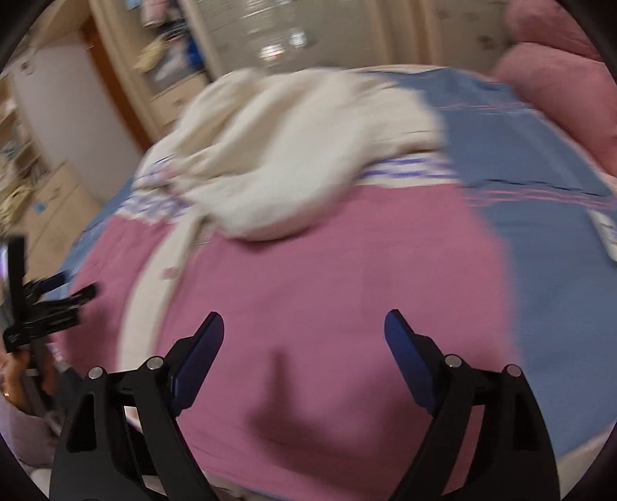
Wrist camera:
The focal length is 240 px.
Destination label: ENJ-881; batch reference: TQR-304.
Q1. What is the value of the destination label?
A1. The destination label is ENJ-881.

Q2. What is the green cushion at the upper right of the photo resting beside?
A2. The cushion at the upper right is pink rather than green, and it rests beside the blue fabric.

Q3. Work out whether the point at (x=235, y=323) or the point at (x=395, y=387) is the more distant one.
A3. the point at (x=235, y=323)

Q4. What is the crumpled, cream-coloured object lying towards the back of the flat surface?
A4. It is a piece of cream fabric, possibly a garment.

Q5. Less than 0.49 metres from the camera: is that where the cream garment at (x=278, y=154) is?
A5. yes

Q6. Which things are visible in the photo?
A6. The photo shows a bed or similar surface covered in pink and blue fabric, a crumpled cream cloth, pink cushions, cabinets, shelves, black gripper jaws, and part of a hand near another black device.

